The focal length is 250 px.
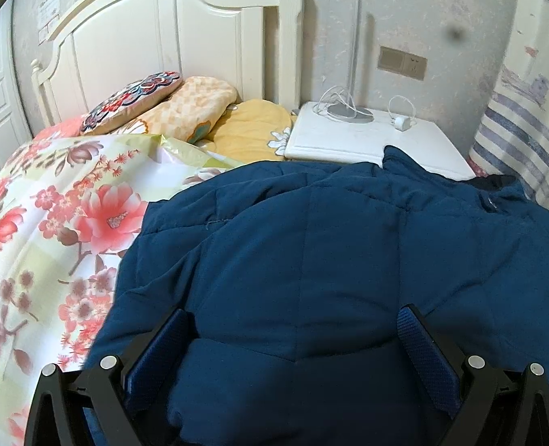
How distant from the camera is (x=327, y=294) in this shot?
3.99 inches

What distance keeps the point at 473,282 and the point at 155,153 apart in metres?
0.300

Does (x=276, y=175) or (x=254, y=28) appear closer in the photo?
(x=276, y=175)

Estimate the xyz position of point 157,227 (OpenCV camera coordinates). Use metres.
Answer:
(-0.070, 0.002, 0.138)

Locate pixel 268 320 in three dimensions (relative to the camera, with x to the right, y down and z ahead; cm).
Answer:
(-0.3, 3.9, 9.6)

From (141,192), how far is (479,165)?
0.788 metres

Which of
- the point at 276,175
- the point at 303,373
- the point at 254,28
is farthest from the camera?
the point at 254,28

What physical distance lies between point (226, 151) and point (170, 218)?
1.582 ft

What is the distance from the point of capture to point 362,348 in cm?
8.8

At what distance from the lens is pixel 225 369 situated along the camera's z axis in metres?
0.083

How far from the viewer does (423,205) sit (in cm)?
13.9

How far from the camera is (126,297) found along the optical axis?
0.338ft

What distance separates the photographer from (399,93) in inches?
28.36

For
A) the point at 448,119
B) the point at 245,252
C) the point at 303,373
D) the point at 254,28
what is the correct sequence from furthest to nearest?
1. the point at 448,119
2. the point at 254,28
3. the point at 245,252
4. the point at 303,373

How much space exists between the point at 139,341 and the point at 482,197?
25.0 centimetres

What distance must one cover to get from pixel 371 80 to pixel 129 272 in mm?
897

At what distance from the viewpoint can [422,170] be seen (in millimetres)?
191

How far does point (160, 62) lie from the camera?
2.505 ft

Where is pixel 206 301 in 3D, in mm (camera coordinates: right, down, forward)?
(-31, 35, 106)

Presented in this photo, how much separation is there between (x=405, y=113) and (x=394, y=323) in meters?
0.913

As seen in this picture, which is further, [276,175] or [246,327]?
[276,175]

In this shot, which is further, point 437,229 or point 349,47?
point 349,47

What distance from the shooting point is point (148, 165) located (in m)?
0.235
